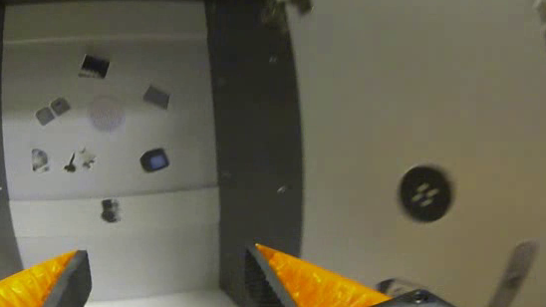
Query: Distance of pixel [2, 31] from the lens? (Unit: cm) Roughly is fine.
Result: The camera is 35cm from pixel [2, 31].
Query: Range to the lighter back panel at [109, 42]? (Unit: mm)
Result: Depth: 453mm.
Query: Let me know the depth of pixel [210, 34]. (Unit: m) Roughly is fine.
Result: Approximately 0.52m.
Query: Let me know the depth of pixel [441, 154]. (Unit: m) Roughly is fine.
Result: Close to 0.19m.
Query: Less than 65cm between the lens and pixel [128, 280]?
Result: Yes
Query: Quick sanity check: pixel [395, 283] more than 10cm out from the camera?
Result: Yes
